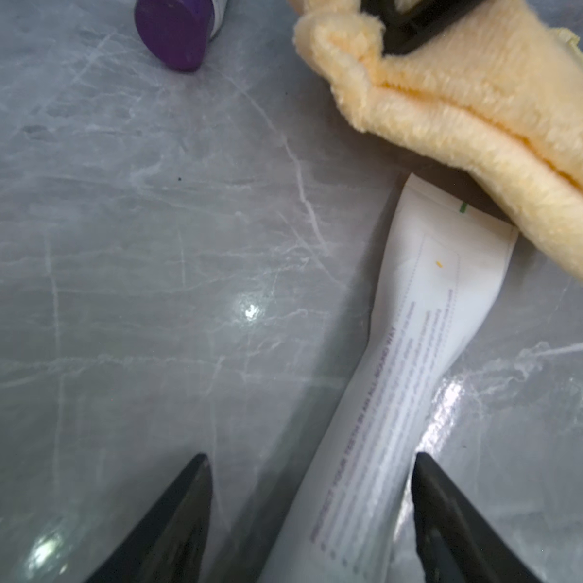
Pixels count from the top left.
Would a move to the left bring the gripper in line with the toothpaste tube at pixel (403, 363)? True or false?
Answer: False.
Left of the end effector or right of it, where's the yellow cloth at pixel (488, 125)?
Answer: Easy: right.
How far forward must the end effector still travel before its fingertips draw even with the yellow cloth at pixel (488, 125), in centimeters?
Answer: About 5.0 centimeters.
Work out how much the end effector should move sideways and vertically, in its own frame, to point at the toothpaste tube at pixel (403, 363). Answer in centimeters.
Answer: Move the gripper 2.7 centimeters right and 2.2 centimeters up.
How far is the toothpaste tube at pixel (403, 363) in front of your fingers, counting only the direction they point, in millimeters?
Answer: 18 millimeters or so.
